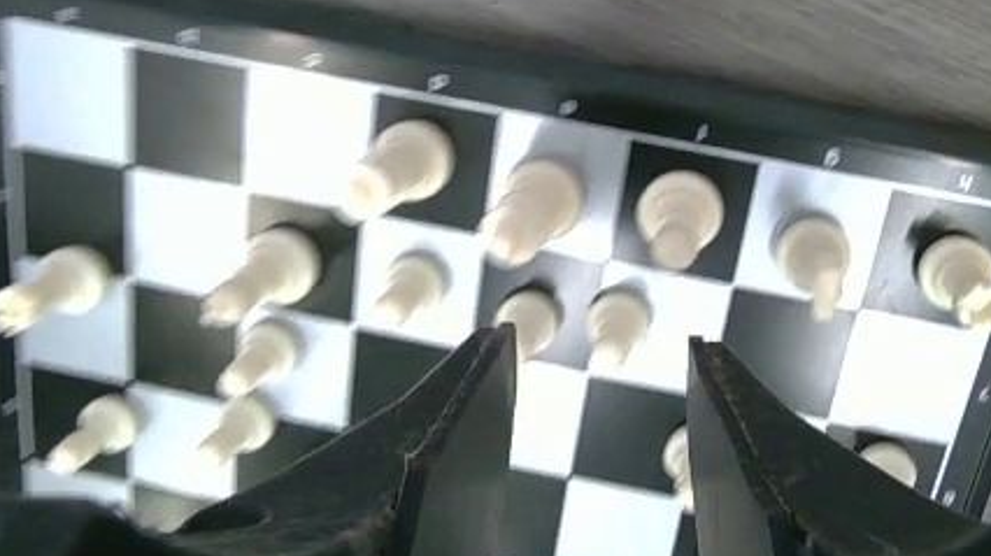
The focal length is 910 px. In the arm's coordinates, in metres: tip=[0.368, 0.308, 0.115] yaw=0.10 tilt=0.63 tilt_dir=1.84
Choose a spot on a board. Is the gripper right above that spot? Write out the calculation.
Board: pixel (161, 119)
Where the gripper would land: (639, 241)
Gap right in the picture ≈ -0.120 m
Gap up in the picture ≈ 0.028 m
Picture right, in the arm's axes = (cos(yaw), sin(yaw)) = (cos(0.10), sin(0.10)) = (0.995, 0.100)
Picture up, in the arm's axes = (-sin(yaw), cos(yaw)) = (-0.100, 0.995)
Move = gap right · picture right + gap up · picture up = -0.120 · (0.995, 0.100) + 0.028 · (-0.100, 0.995) = (-0.122, 0.016) m
Target = tip + move = (0.368, 0.308) + (-0.122, 0.016) = (0.246, 0.324) m
Distance to move = √((-0.122)² + 0.016²) = 0.123 m
Lined up (within 0.02 m)? 0.123 ≥ 0.02, so no
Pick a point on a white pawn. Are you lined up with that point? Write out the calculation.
White pawn: pixel (75, 278)
Where the gripper would land: (639, 241)
Gap right in the picture ≈ -0.146 m
Gap up in the picture ≈ -0.012 m
Picture right, in the arm's axes = (cos(yaw), sin(yaw)) = (cos(0.10), sin(0.10)) = (0.995, 0.100)
Picture up, in the arm's axes = (-sin(yaw), cos(yaw)) = (-0.100, 0.995)
Move = gap right · picture right + gap up · picture up = -0.146 · (0.995, 0.100) + (-0.012) · (-0.100, 0.995) = (-0.144, -0.027) m
Target = tip + move = (0.368, 0.308) + (-0.144, -0.027) = (0.224, 0.281) m
Distance to move = √((-0.144)² + (-0.027)²) = 0.147 m
Lined up (within 0.02 m)? 0.147 ≥ 0.02, so no
